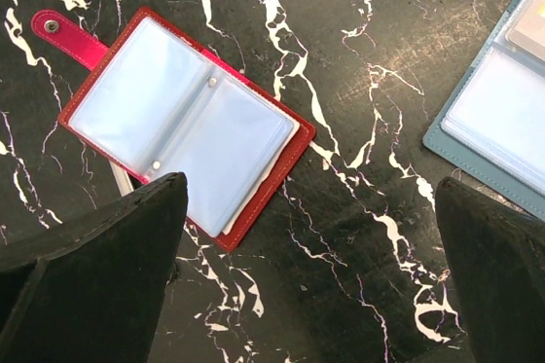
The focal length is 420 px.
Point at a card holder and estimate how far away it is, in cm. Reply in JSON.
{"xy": [543, 124], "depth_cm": 24.9}
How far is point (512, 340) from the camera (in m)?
0.092
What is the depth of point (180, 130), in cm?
29.3
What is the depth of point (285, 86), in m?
0.290
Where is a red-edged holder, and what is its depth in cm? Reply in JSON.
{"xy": [184, 129], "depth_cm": 29.2}
